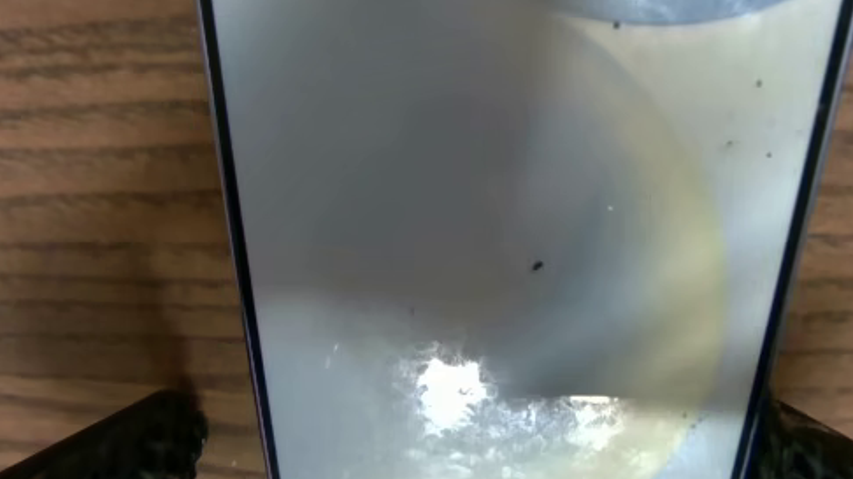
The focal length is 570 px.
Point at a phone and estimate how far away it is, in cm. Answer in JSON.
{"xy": [527, 81], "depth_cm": 7.2}
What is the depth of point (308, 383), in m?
0.088
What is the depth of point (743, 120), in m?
0.074
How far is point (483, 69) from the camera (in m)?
0.071
